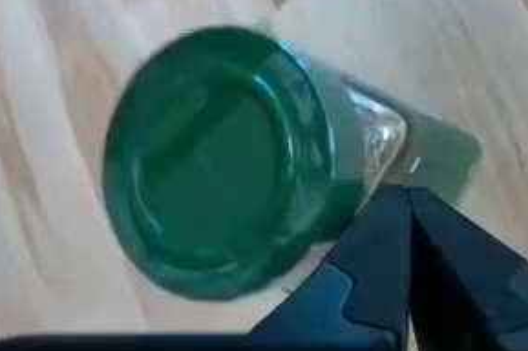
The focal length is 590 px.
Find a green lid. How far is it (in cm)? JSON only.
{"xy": [227, 185], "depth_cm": 8.9}
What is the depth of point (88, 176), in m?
0.243
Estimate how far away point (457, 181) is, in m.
0.179
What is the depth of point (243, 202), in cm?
8.8
